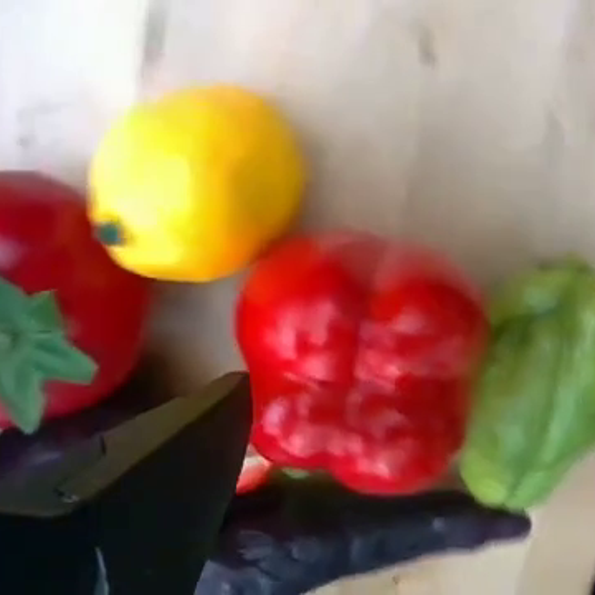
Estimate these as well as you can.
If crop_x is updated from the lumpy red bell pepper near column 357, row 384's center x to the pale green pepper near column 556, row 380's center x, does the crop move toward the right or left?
right

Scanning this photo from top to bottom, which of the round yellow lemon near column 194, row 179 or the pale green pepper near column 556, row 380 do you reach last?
the pale green pepper

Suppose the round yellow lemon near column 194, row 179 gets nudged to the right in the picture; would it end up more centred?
yes

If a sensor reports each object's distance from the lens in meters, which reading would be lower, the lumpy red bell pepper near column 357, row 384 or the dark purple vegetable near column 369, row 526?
the lumpy red bell pepper

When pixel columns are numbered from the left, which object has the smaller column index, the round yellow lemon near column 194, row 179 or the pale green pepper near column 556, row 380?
the round yellow lemon

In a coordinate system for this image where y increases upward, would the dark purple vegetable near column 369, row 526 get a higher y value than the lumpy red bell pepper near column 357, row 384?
no

